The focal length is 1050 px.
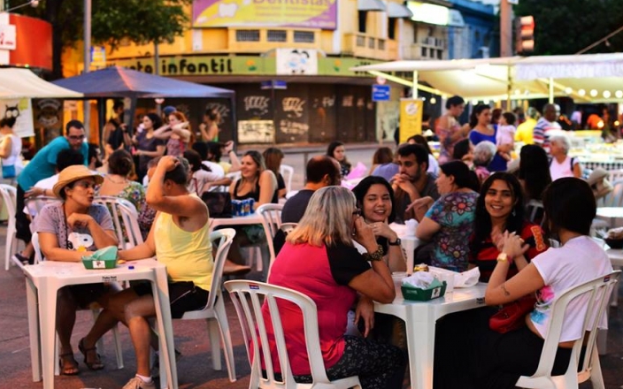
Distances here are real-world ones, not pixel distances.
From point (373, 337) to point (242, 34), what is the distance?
38308 millimetres

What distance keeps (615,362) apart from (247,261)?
5279 mm

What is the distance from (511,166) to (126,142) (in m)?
9.87

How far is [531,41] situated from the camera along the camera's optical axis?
17199 millimetres

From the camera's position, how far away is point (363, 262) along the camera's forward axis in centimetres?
498

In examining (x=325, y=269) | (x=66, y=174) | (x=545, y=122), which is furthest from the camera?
(x=545, y=122)

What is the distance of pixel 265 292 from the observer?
15.8 feet

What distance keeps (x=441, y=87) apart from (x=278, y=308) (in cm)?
1748

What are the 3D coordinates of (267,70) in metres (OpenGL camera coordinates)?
(-1.78, 5.05, -42.70)

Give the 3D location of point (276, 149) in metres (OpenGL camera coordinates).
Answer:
(-0.36, 0.46, -10.78)

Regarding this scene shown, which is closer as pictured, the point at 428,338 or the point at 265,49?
the point at 428,338

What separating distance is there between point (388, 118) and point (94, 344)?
145 feet

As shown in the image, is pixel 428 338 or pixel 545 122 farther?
pixel 545 122

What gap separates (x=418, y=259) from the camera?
7.33 meters

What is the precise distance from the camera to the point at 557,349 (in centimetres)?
487

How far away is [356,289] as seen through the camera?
4976mm

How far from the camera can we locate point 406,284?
5.13 m

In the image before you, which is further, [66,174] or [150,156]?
[150,156]

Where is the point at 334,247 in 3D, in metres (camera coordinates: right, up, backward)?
(0.11, -0.25, -4.97)

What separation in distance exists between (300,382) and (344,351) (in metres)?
0.26

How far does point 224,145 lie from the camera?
15391mm

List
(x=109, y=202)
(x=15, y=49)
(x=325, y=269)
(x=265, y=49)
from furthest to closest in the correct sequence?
(x=265, y=49) > (x=15, y=49) > (x=109, y=202) > (x=325, y=269)

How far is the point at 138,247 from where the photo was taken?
264 inches
